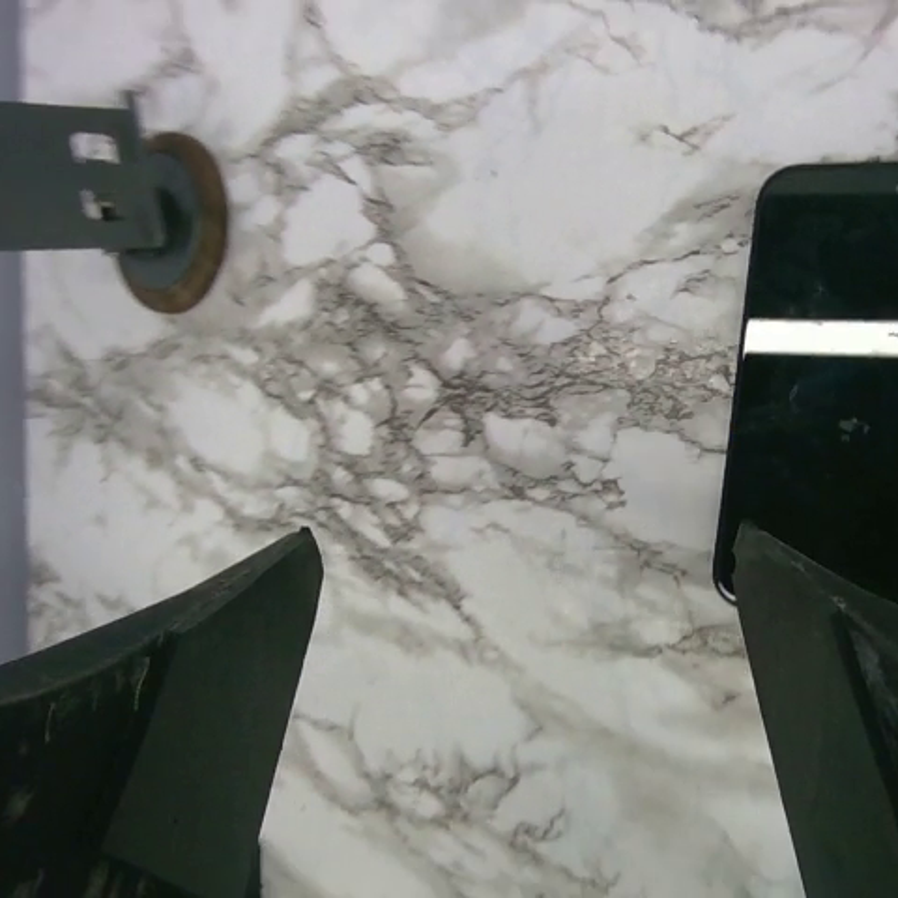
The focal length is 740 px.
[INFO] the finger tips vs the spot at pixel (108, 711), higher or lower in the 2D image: Higher
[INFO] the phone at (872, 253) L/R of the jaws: Right
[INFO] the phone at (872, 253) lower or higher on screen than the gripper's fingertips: Higher
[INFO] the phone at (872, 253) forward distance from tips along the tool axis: 11 centimeters
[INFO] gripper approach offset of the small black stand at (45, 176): 22 centimeters
